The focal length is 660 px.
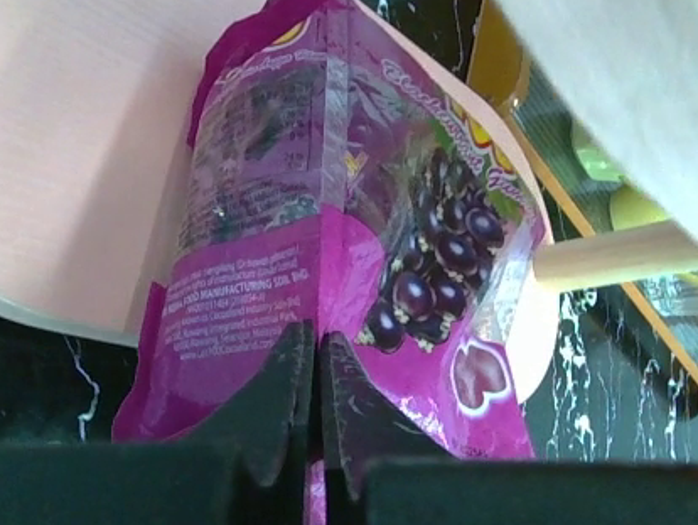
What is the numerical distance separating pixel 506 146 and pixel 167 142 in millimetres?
241

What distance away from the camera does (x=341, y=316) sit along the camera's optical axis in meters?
0.147

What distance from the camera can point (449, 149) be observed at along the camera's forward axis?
0.197 meters

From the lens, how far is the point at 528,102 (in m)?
0.496

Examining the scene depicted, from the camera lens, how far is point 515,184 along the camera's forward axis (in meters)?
0.211

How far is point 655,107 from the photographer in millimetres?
66

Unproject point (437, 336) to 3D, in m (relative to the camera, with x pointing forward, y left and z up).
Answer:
(0.174, -0.023, -0.019)

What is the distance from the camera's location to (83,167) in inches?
7.42

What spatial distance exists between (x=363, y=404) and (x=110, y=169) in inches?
5.12

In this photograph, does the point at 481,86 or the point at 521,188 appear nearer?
the point at 521,188

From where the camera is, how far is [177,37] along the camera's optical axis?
22.4 centimetres

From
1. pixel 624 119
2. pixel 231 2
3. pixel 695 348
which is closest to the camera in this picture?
pixel 624 119

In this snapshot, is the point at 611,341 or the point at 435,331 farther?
the point at 611,341

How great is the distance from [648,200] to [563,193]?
11.4 centimetres

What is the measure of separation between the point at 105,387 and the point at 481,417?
0.119 meters

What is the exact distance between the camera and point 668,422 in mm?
614

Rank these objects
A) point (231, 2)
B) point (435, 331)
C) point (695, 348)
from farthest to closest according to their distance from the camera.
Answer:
point (695, 348) > point (231, 2) > point (435, 331)

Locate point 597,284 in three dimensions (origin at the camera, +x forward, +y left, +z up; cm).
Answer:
(38.2, -14.3, -1.3)

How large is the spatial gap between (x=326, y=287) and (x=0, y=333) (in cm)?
10.9

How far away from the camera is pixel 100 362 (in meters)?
0.211

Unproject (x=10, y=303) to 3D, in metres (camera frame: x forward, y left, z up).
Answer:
(0.168, 0.088, -0.011)

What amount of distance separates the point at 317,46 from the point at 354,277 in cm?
6.9

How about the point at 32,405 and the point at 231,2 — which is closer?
the point at 32,405
